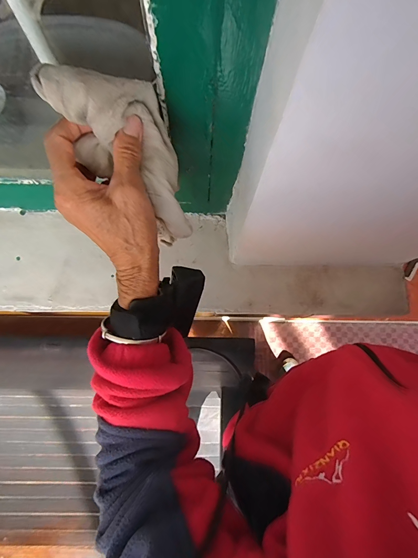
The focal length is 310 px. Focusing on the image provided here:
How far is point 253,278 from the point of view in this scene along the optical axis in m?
0.482

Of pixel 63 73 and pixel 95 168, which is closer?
pixel 63 73

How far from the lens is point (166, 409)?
27.1cm

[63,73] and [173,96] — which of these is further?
[173,96]

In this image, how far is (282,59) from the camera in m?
0.231

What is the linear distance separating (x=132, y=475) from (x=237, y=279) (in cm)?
29.4

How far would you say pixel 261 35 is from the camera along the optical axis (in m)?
0.210

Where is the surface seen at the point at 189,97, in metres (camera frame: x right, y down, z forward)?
(-0.016, -0.151, 0.258)

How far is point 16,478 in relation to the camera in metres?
0.882

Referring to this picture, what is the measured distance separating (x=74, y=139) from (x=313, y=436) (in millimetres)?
296

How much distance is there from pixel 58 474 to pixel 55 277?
740 millimetres

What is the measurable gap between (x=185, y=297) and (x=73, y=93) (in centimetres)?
18.5

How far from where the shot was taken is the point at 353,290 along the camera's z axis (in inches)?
19.10

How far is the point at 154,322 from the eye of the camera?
27.6cm

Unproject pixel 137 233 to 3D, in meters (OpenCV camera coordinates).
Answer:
(-0.056, -0.035, 0.241)

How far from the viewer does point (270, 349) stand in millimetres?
1320

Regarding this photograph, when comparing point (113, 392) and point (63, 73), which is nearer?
point (63, 73)

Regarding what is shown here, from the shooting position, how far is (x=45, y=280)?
1.551ft

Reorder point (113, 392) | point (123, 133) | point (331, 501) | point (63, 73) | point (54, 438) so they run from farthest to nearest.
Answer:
point (54, 438), point (113, 392), point (123, 133), point (63, 73), point (331, 501)

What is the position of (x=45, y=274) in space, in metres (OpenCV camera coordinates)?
(-0.249, -0.008, 0.474)

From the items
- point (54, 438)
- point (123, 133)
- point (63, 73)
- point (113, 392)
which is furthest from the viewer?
point (54, 438)

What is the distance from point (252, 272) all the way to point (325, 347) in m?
0.994
